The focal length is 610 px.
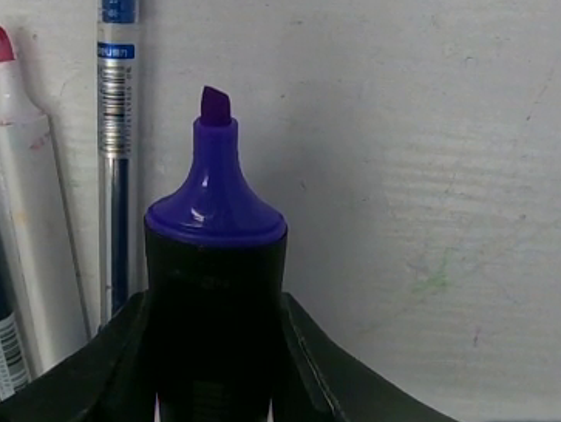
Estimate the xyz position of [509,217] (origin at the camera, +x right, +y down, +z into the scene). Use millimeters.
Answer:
(51, 1, 141)

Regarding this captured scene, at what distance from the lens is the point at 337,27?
0.128 metres

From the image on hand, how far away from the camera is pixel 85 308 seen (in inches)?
6.15

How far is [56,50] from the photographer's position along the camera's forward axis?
13.1cm

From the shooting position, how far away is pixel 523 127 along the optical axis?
0.134m

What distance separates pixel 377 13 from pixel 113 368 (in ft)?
0.283

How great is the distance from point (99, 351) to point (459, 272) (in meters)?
0.086

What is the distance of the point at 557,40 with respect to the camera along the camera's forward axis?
12.7 cm

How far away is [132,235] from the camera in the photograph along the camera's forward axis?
144 millimetres

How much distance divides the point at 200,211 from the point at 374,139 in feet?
0.149

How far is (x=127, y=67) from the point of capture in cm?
12.7

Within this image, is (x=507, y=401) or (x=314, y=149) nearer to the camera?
(x=314, y=149)

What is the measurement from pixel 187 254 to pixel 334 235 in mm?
44

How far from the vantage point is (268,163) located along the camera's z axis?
139mm

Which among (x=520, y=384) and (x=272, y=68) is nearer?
(x=272, y=68)

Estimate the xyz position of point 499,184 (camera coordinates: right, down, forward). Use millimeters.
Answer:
(48, -6, 139)

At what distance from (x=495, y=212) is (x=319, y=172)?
4.0 cm

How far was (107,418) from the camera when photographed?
0.076 m

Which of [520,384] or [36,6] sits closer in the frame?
[36,6]

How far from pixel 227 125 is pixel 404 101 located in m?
0.042

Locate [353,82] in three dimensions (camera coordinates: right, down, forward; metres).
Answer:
(0.015, -0.028, 0.132)
